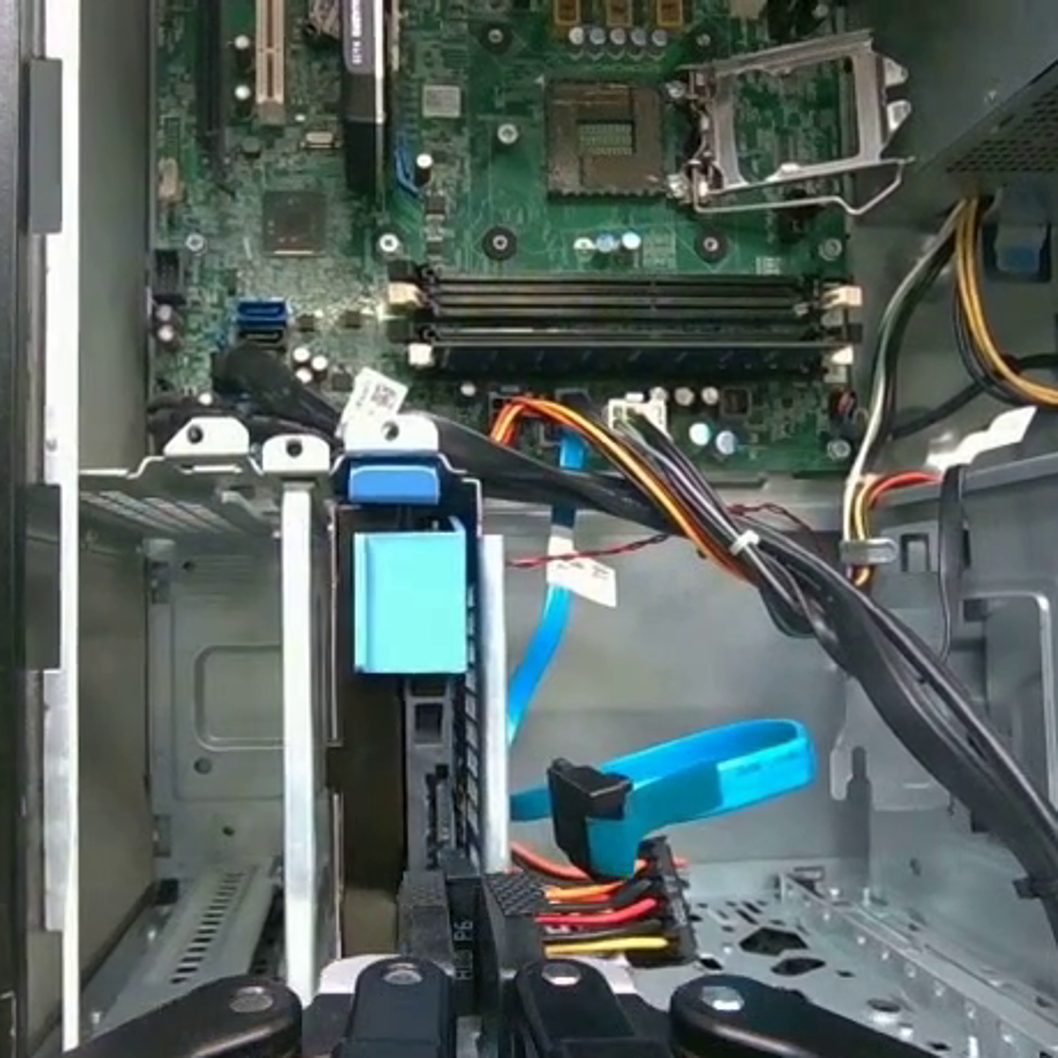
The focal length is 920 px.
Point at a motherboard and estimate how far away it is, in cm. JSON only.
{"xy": [425, 194], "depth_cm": 31.7}
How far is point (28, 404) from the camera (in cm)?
15.5
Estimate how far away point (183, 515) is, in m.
0.250
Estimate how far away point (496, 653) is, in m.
0.180
